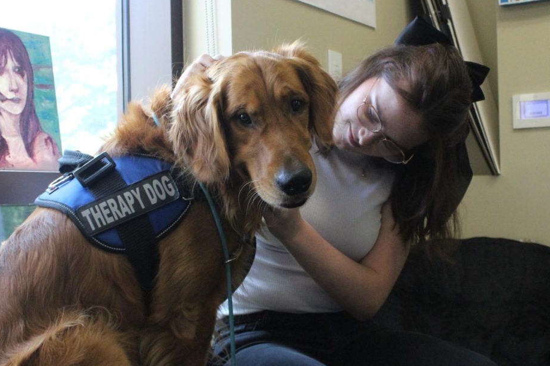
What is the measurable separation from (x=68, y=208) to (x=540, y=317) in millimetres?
1884

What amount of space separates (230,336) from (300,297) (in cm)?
28

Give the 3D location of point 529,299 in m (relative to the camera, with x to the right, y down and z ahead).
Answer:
(0.99, 0.46, 2.27)

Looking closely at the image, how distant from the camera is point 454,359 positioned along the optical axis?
1280mm

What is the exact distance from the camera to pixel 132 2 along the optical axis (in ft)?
6.10

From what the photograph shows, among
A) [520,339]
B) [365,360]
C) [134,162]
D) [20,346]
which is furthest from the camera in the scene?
[520,339]

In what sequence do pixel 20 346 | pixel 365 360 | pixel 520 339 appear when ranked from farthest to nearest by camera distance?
1. pixel 520 339
2. pixel 365 360
3. pixel 20 346

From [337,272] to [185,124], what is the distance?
46 centimetres

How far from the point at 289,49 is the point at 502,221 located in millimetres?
1679

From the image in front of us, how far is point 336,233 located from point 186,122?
0.51 m

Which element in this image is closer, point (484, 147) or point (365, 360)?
point (365, 360)

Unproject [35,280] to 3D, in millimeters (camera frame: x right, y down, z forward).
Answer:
(-398, 162, 987)

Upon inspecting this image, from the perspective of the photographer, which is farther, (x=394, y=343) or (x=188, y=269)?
(x=394, y=343)

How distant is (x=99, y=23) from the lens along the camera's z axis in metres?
1.81

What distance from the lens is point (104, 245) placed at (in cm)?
104

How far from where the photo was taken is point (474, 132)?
8.16 ft

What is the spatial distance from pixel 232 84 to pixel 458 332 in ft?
5.25

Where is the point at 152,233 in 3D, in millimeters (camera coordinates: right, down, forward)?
(-223, 92, 1081)

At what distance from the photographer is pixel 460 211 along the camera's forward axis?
262 centimetres

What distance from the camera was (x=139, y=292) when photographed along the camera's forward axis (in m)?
1.10

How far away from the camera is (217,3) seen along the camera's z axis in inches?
69.4

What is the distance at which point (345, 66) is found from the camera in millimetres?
2219

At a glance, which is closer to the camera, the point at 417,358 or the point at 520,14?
the point at 417,358
